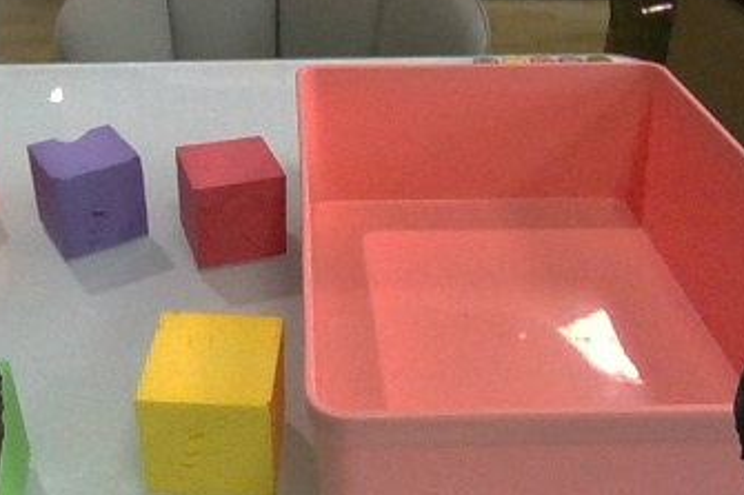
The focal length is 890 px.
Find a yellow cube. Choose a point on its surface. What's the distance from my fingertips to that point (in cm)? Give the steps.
Where the fingertips would meet: at (330, 387), depth ≈ 10.0 cm
Yellow cube: at (212, 407), depth ≈ 37.8 cm
Ahead = object depth - fingertip depth = 37.8 - 10.0 = 27.8 cm
Right of the fingertips ≈ -2.9 cm
Down from the fingertips ≈ 7.1 cm
Total distance = √(ahead² + right² + down²) = √(27.8² + (-2.9)² + 7.1²) = 28.8 cm
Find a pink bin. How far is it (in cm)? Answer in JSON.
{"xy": [527, 489], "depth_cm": 33.3}
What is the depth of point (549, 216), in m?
0.614
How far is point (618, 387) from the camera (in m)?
0.469
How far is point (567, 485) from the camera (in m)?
0.332
